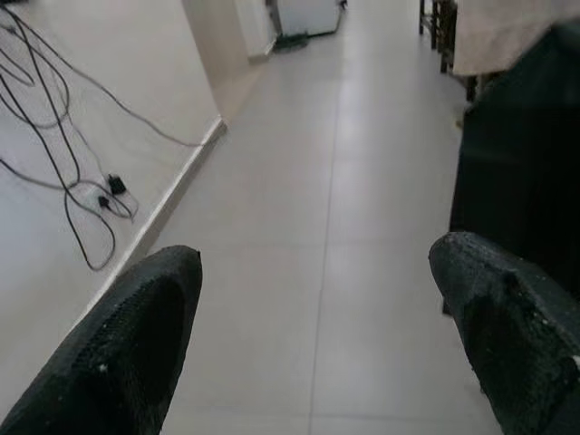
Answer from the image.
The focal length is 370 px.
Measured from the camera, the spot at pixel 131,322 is 0.067 metres away.
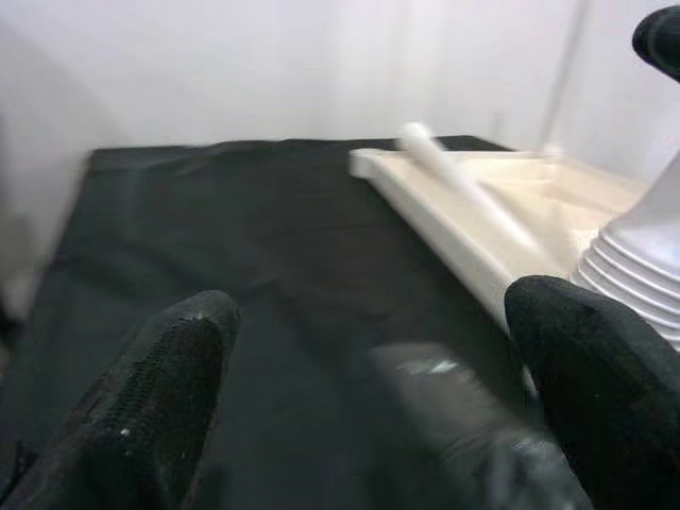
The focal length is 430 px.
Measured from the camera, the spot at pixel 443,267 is 0.370 metres away.
